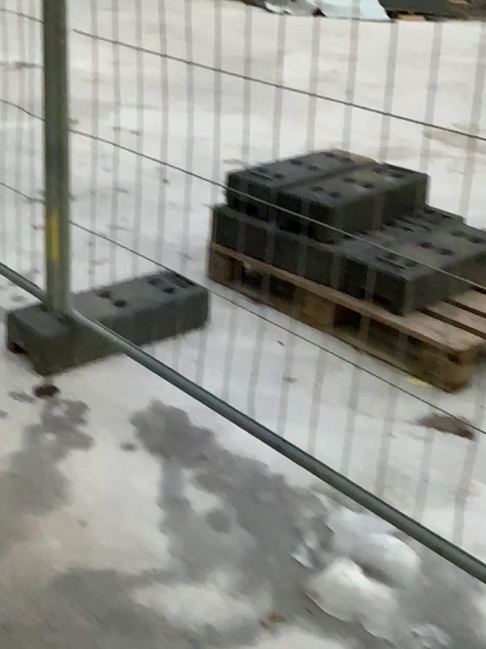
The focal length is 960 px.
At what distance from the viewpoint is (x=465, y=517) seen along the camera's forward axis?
2.49m

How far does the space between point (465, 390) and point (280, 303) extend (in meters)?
0.74

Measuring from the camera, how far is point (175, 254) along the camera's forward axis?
3832mm

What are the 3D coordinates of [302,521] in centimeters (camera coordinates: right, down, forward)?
(14, 48, 240)

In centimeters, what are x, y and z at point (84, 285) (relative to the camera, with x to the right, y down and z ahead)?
(-57, -14, 345)

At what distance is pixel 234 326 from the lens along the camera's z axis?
3351mm

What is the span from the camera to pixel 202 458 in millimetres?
2627

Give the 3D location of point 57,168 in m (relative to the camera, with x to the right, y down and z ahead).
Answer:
(-0.55, -0.46, 2.83)

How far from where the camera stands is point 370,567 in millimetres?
2261

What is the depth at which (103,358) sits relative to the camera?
3.10 metres

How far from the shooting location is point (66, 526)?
2.34 meters

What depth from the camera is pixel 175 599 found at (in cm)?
214

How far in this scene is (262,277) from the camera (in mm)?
3486
